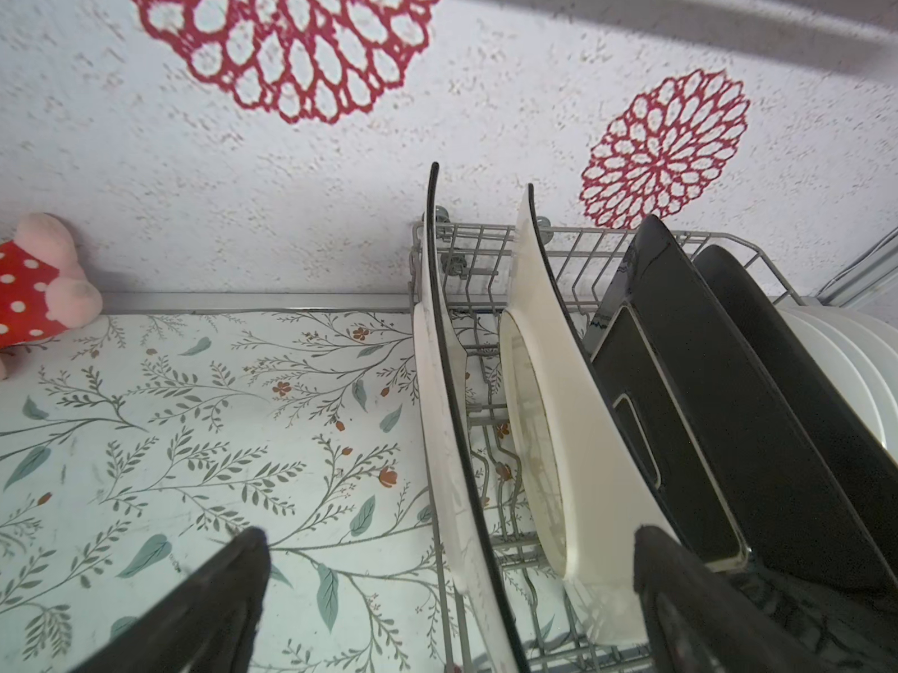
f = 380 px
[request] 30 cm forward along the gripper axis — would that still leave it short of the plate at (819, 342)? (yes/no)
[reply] No
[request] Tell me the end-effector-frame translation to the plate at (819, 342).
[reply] Using the gripper's own axes, the move from the fingertips to the plate at (819, 342) is 24.9 cm right, 3.1 cm down and 16.1 cm forward.
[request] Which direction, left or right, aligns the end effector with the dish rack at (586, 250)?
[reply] Right, that's it.
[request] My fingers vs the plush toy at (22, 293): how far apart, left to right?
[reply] Roughly 34.3 cm left for the plush toy at (22, 293).
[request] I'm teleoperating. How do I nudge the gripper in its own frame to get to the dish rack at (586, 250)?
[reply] In the end effector's own frame, reaching the dish rack at (586, 250) takes a move of 16.9 cm right, 3.6 cm down and 40.0 cm forward.
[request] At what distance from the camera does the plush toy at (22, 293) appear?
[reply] Roughly 30.0 cm from the viewpoint.
